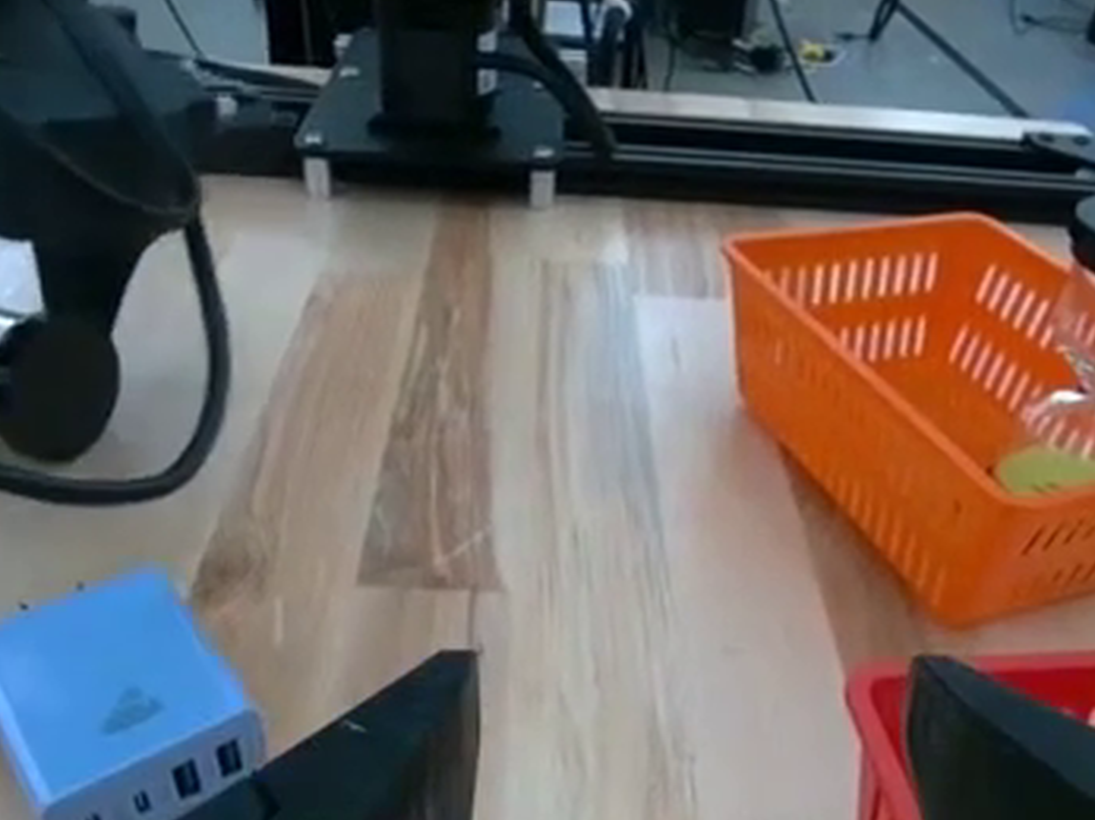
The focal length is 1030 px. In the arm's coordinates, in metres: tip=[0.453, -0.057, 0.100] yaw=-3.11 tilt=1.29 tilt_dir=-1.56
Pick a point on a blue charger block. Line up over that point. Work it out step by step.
Blue charger block: pixel (124, 717)
Where the gripper would land: below the image
Gap right in the image ≈ -0.101 m
Gap up in the image ≈ 0.065 m
Image right, in the arm's axes = (cos(yaw), sin(yaw)) = (cos(-3.11), sin(-3.11)) = (-1.000, -0.032)
Image up, in the arm's axes = (-sin(yaw), cos(yaw)) = (0.032, -1.000)
Move = gap right × image right + gap up × image up = -0.101 × (-1.000, -0.032) + 0.065 × (0.032, -1.000) = (0.103, -0.062) m
Goal = tip + move = (0.453, -0.057) + (0.103, -0.062) = (0.556, -0.119) m
Distance to move = √(0.103² + (-0.062)²) = 0.120 m
Lined up before moving (within 0.02 m)? 0.120 ≥ 0.02, so no
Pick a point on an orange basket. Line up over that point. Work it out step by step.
Orange basket: pixel (872, 291)
Where the gripper would land: below the image
Gap right in the image ≈ 0.096 m
Gap up in the image ≈ 0.271 m
Image right, in the arm's axes = (cos(yaw), sin(yaw)) = (cos(-3.11), sin(-3.11)) = (-1.000, -0.032)
Image up, in the arm's axes = (-sin(yaw), cos(yaw)) = (0.032, -1.000)
Move = gap right × image right + gap up × image up = 0.096 × (-1.000, -0.032) + 0.271 × (0.032, -1.000) = (-0.087, -0.274) m
Goal = tip + move = (0.453, -0.057) + (-0.087, -0.274) = (0.366, -0.331) m
Distance to move = √((-0.087)² + (-0.274)²) = 0.287 m
Lined up before moving (within 0.02 m)? 0.287 ≥ 0.02, so no
